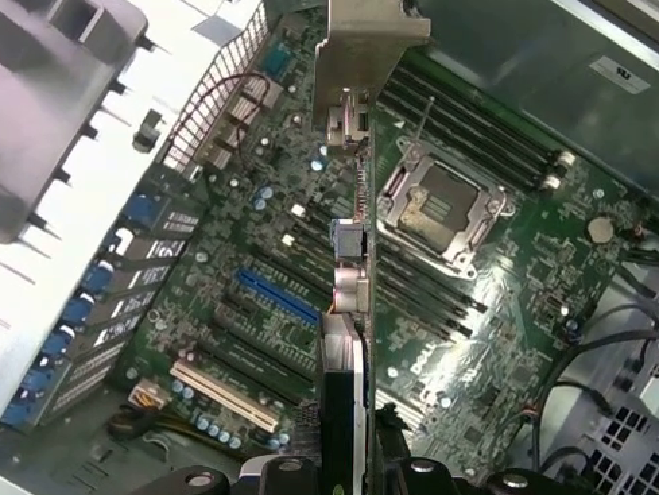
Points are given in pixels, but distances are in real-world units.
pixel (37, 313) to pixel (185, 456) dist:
17 centimeters.
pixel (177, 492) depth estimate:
10 centimeters.
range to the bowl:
No bowl visible.
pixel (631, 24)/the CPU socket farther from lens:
The CPU socket.
